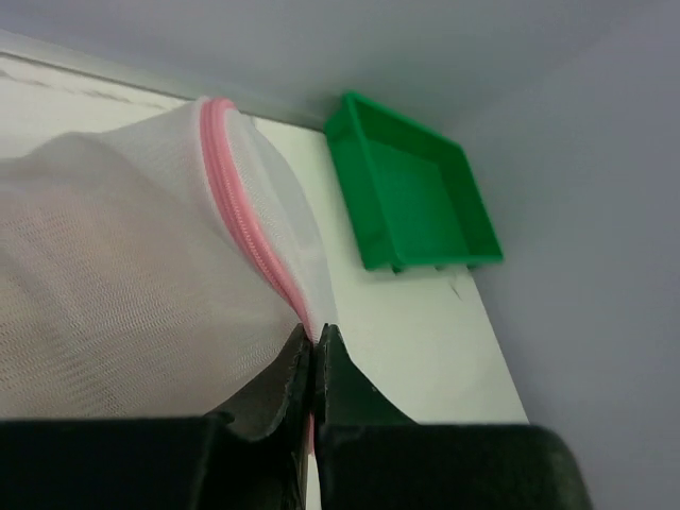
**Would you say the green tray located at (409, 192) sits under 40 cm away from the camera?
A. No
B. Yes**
A.

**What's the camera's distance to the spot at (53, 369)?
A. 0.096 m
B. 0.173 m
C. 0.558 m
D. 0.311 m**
B.

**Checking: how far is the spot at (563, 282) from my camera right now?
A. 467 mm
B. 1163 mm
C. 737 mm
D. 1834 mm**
C.

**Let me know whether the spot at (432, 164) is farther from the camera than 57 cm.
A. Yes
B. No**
A.

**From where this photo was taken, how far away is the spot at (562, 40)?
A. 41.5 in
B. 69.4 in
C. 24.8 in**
C.

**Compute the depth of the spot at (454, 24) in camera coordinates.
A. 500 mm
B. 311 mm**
A.

